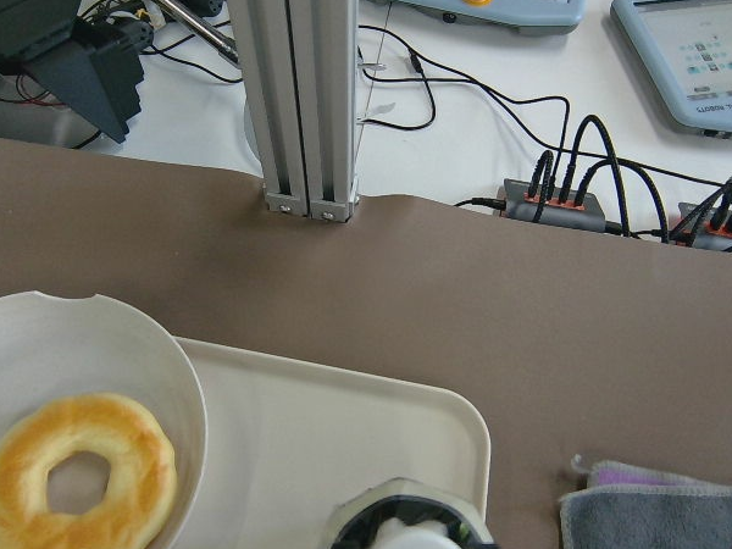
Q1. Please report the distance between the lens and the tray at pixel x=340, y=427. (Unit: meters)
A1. 0.362 metres, roughly.

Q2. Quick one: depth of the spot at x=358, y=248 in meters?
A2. Its depth is about 0.423 metres.

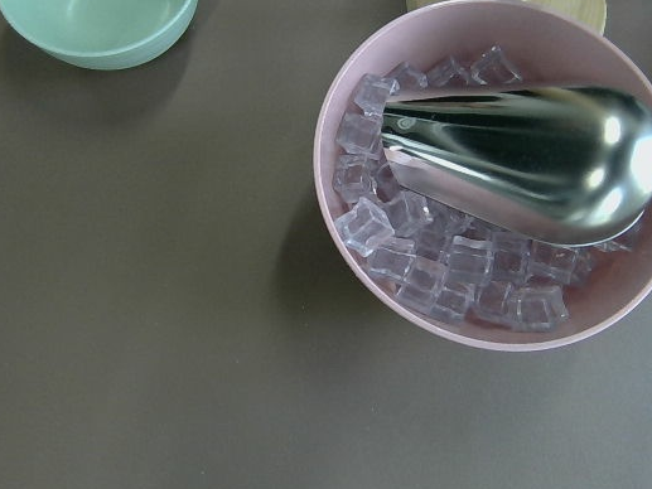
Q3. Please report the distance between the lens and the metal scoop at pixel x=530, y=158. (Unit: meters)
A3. 0.297 metres, roughly.

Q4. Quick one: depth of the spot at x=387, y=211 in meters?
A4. Its depth is about 0.335 metres.

